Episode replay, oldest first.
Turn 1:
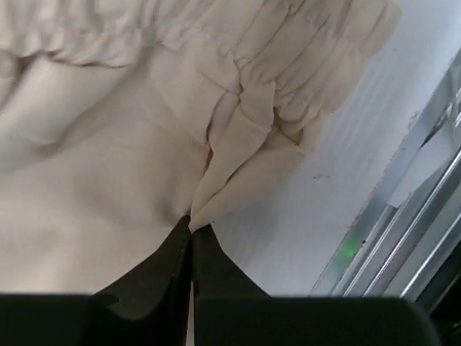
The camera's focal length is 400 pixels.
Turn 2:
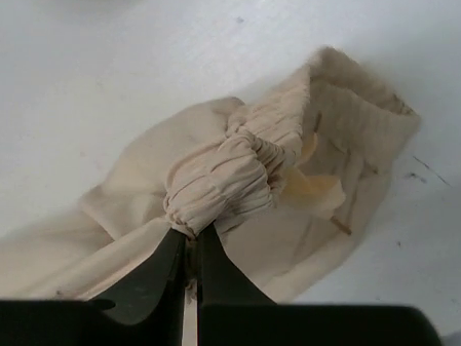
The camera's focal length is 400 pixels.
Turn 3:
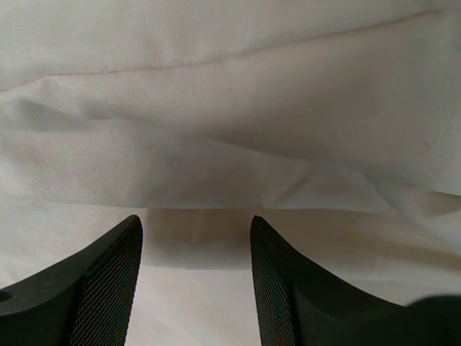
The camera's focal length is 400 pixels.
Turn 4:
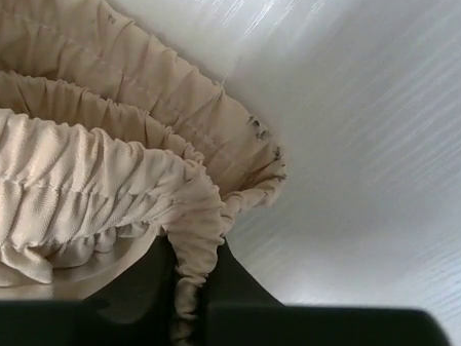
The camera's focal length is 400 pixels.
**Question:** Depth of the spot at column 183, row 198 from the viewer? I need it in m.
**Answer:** 0.102 m

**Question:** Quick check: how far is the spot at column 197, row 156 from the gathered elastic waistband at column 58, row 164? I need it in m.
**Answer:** 0.043 m

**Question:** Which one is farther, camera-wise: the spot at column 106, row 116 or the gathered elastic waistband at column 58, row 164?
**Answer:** the spot at column 106, row 116

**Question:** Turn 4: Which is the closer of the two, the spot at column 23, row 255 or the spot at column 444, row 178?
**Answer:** the spot at column 23, row 255

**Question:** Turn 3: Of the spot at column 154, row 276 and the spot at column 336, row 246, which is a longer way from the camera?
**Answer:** the spot at column 154, row 276

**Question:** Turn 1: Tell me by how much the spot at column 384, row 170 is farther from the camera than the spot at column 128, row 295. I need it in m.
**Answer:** 0.087 m

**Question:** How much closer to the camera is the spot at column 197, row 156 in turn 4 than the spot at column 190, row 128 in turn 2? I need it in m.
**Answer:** 0.213 m

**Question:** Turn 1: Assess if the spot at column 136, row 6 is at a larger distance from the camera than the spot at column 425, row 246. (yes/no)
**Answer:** no

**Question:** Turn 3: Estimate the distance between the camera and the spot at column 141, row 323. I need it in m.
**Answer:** 0.222 m

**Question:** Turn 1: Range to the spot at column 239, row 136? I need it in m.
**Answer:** 0.134 m

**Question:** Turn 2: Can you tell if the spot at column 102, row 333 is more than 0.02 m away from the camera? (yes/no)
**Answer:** yes

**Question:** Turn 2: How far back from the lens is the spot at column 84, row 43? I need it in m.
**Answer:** 0.362 m

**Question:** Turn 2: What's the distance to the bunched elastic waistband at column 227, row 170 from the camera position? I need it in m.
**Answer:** 0.141 m

